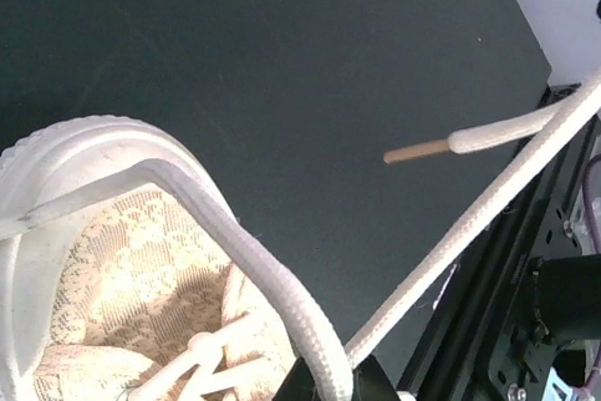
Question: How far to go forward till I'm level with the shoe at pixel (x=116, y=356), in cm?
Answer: about 3.3 cm

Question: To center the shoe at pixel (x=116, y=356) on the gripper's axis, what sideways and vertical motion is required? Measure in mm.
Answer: 62 mm left, 26 mm down

